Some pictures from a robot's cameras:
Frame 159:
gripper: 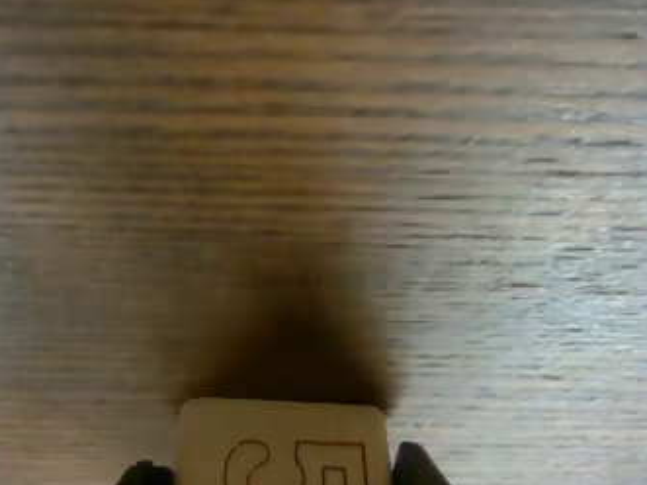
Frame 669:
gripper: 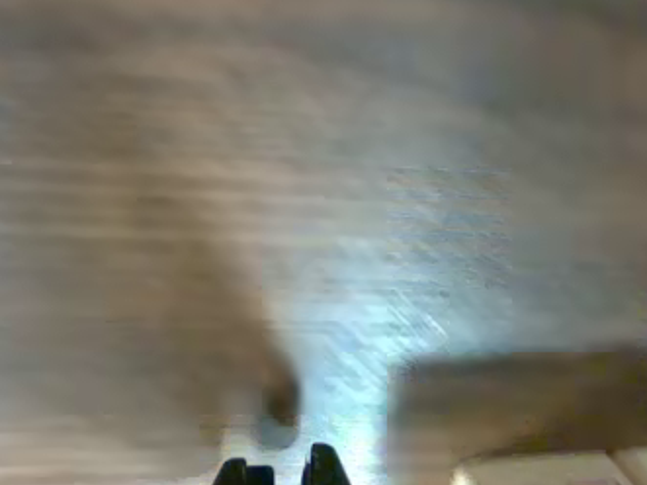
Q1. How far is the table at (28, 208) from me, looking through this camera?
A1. 7.3 cm

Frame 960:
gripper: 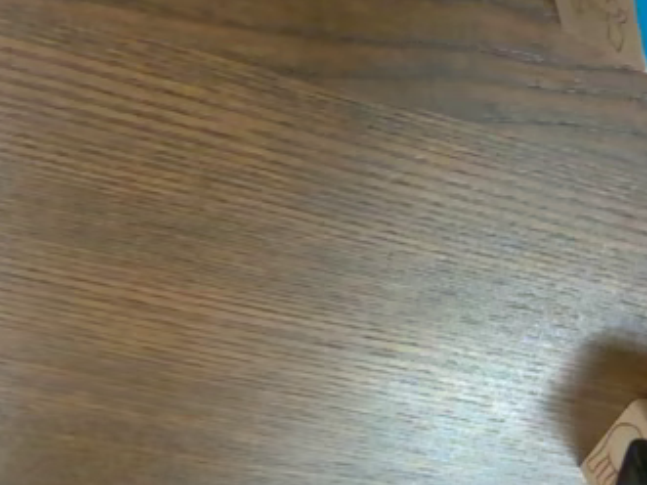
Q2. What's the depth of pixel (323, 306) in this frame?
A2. 15.3 cm

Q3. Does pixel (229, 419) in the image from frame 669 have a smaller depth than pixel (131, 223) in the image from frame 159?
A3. no

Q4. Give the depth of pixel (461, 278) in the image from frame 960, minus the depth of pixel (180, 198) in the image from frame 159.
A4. 8.1 cm

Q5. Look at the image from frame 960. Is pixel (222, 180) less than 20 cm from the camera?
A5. yes

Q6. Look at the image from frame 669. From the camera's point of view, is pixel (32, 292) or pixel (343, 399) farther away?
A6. pixel (343, 399)

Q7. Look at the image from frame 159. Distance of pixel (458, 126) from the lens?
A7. 6.8 cm

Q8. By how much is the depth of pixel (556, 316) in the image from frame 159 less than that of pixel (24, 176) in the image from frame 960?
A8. 4.1 cm

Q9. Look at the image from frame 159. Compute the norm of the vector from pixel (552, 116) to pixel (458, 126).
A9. 1.0 cm

